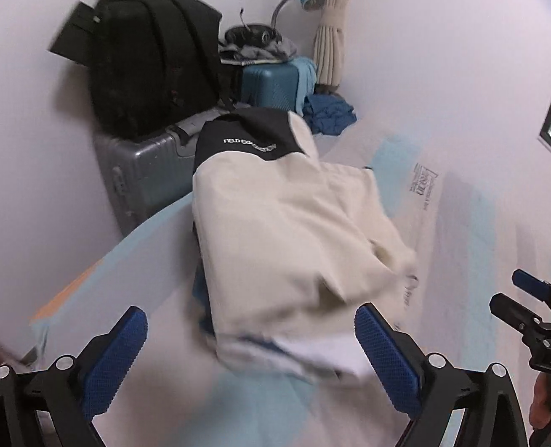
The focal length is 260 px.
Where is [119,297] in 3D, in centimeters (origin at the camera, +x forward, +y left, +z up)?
(44.8, 31.7, -14.9)

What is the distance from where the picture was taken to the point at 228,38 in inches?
35.28

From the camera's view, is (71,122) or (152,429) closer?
(152,429)

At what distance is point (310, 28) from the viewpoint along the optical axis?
3.426ft

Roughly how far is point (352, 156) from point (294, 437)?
967mm

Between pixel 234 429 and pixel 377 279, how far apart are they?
0.33 meters

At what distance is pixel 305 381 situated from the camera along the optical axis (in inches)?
15.83

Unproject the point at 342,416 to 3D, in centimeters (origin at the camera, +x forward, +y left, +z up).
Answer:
(35.9, -13.1, -33.7)

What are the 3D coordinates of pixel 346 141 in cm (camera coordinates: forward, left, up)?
(108.7, -31.9, 36.5)

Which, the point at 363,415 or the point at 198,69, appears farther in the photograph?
the point at 198,69

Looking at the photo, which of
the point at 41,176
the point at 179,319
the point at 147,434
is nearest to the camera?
the point at 147,434

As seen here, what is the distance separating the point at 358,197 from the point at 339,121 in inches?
36.09

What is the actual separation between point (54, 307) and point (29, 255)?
449 mm

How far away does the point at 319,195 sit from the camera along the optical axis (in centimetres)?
34.4

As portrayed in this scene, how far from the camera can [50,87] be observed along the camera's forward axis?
1.538 feet

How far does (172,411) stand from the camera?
1.059 feet

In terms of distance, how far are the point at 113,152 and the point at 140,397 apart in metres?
0.68

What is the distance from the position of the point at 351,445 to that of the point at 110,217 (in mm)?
1102

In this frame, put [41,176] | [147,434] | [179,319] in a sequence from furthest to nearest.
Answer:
[41,176], [179,319], [147,434]

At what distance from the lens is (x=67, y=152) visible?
2.085ft

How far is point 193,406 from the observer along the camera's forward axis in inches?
13.28

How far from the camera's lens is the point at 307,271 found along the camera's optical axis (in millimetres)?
230

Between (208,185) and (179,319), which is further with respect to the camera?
(179,319)
